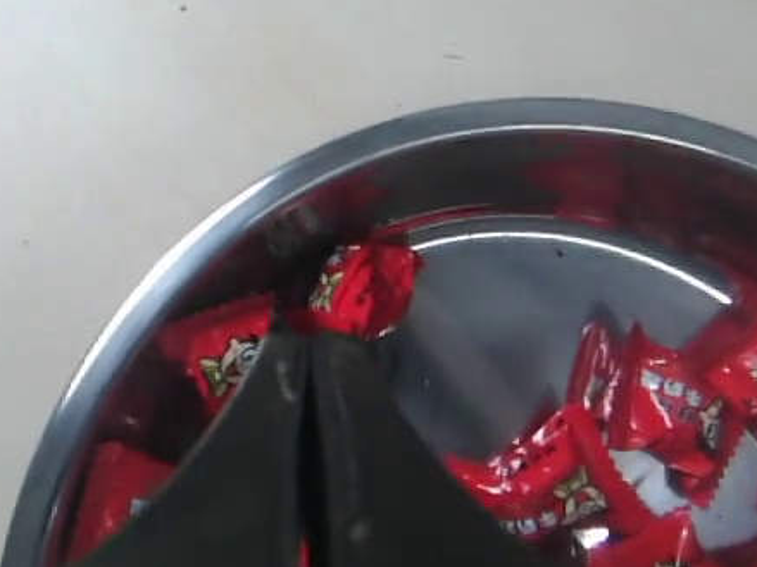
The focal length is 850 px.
Q: What distance along the pointing axis separates the jaws from the single candy at x=361, y=286? Answer in cm. Just the number.
A: 7.4
Q: State the lateral offset of the single candy at x=361, y=286 with respect to the gripper tips. Answer in cm. Just the number. Positive means right.
A: 1.2
